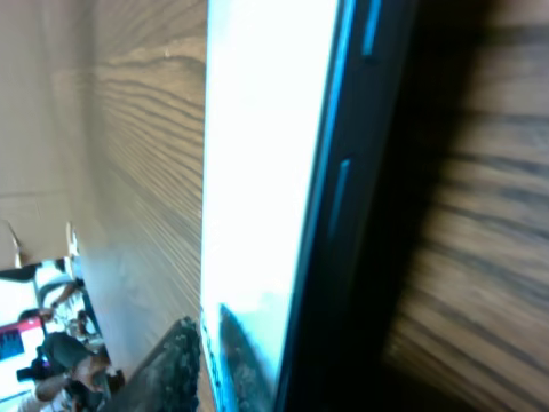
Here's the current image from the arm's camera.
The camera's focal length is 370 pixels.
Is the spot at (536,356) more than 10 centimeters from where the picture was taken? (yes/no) No
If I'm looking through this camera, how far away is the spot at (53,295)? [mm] 3115 millimeters
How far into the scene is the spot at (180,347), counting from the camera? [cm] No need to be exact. 7 centimeters
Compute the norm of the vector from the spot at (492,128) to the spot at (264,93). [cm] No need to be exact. 4 centimeters
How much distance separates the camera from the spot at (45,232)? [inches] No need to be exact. 28 inches
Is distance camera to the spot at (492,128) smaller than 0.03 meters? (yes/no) No
